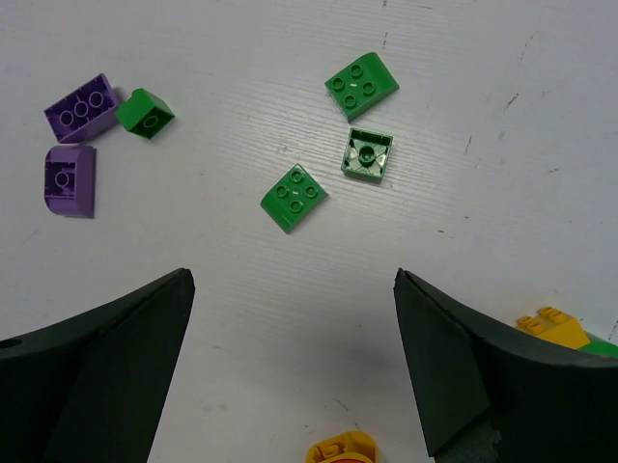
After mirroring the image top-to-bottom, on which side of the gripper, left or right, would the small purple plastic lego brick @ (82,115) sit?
left
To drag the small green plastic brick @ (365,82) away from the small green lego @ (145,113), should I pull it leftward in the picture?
no
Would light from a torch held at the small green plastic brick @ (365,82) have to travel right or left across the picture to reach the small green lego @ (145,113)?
left
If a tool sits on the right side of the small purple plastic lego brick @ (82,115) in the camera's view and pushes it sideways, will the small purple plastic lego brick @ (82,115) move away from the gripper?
yes
